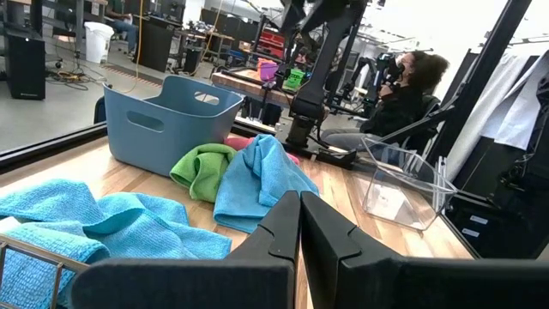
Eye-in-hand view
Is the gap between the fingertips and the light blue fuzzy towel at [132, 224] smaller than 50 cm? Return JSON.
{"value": true}
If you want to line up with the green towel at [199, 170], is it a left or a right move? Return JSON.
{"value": "left"}
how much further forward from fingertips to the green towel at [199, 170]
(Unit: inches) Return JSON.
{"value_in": 11.6}
